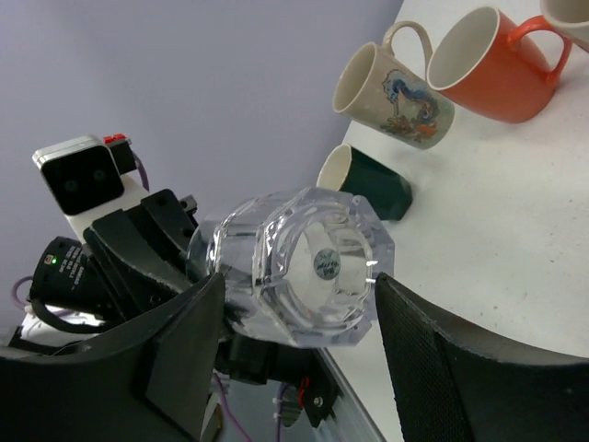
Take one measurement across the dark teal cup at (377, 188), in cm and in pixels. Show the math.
Physical size ≈ 13.0 cm
Endpoints: (324, 161), (410, 205)
Apparent size = sqrt((410 - 324)^2 + (205 - 161)^2) = 97 px
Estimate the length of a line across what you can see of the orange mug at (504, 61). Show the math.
Physical size ≈ 11.5 cm
Endpoints: (447, 33), (555, 87)
Apparent size = sqrt((555 - 447)^2 + (87 - 33)^2) = 121 px
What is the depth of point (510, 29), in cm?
30.2
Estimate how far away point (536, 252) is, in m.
0.31
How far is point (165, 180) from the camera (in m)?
0.72
